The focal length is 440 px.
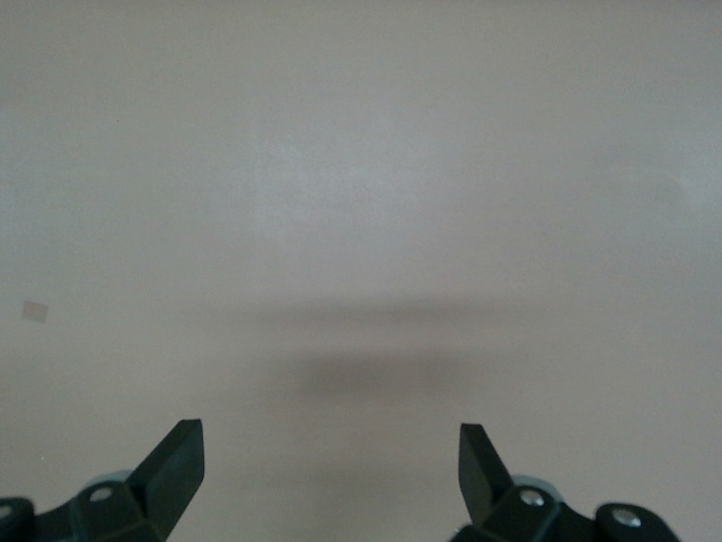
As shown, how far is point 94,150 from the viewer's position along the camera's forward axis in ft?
1.758

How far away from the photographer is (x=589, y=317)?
0.572m

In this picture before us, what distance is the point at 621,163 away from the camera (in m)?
0.556

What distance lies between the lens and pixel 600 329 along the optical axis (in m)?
0.574

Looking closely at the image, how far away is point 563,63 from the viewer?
1.783 ft

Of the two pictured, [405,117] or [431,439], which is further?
[431,439]

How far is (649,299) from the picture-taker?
572 millimetres

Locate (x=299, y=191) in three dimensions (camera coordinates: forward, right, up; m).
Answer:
(0.547, -0.081, 0.102)

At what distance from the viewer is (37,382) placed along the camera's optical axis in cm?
55.8

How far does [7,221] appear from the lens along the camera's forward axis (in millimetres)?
540

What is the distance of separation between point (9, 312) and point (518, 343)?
0.655 metres

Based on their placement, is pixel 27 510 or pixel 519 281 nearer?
pixel 27 510

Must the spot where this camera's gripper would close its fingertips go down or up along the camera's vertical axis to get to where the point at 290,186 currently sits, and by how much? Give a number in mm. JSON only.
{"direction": "up", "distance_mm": 167}

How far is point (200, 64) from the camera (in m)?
0.531

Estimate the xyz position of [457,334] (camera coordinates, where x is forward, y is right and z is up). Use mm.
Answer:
(569, 122, -81)

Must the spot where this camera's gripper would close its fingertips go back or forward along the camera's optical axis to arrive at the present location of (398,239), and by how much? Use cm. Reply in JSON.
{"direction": "forward", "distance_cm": 39.2}

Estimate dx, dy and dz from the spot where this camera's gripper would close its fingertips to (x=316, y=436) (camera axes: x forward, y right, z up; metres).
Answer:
(0.411, -0.052, -0.156)

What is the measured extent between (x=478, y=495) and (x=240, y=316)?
0.476 meters

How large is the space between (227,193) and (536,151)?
15.49 inches

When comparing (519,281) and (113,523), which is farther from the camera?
(519,281)

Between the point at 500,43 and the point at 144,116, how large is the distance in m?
0.449

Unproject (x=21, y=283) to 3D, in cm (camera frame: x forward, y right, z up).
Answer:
(54.7, -43.3, -1.4)

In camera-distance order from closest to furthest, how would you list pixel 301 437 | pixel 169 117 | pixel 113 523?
pixel 113 523 → pixel 169 117 → pixel 301 437

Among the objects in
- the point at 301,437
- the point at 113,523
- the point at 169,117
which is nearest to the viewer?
the point at 113,523

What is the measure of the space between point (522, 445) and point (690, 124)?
470 millimetres

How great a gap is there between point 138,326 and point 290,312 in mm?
196

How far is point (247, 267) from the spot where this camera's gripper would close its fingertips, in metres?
0.418
